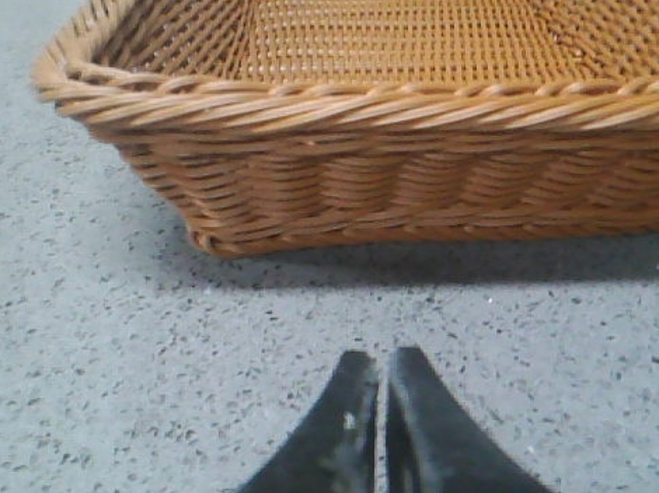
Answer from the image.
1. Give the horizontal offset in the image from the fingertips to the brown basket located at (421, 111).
Right: 0.012 m
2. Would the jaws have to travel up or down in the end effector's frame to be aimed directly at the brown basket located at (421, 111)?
Up
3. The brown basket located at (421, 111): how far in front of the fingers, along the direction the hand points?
About 0.076 m
